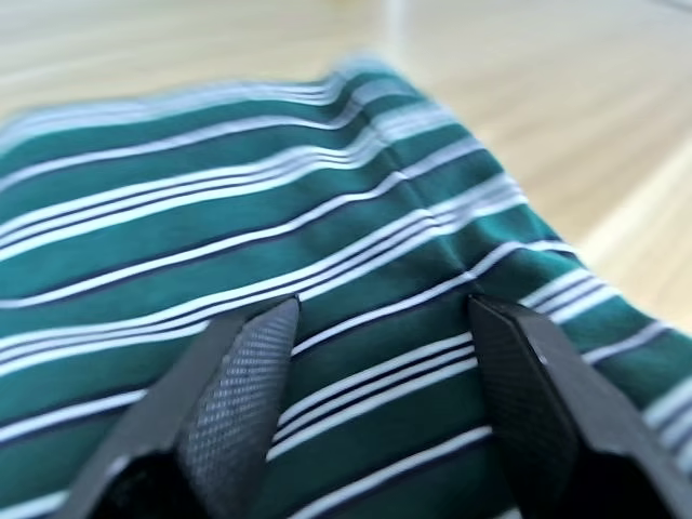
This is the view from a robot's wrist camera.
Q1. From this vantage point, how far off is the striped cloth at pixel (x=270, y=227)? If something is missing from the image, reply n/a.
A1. roughly 114 mm

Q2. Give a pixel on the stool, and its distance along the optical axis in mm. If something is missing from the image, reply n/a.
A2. n/a

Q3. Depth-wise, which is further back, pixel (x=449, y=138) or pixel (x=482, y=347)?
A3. pixel (x=449, y=138)

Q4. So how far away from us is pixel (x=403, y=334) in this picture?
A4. roughly 96 mm

